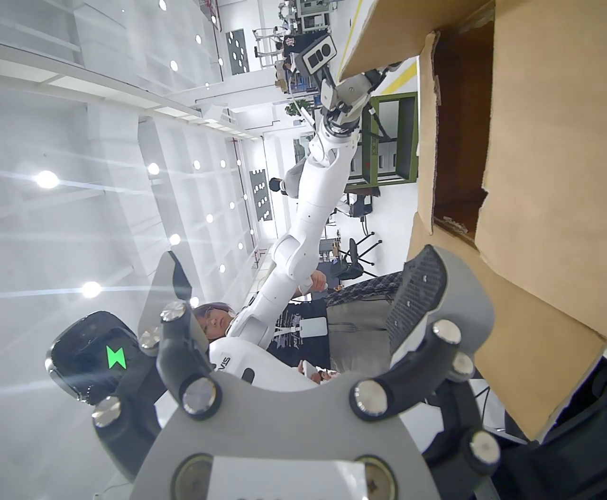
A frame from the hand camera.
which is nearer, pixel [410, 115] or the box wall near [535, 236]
box wall near [535, 236]
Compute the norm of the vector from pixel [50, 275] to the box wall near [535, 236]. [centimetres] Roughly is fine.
445
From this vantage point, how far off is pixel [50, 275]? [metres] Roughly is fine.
2.91
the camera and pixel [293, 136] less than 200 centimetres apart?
no
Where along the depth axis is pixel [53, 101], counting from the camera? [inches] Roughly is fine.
118
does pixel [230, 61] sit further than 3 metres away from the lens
yes
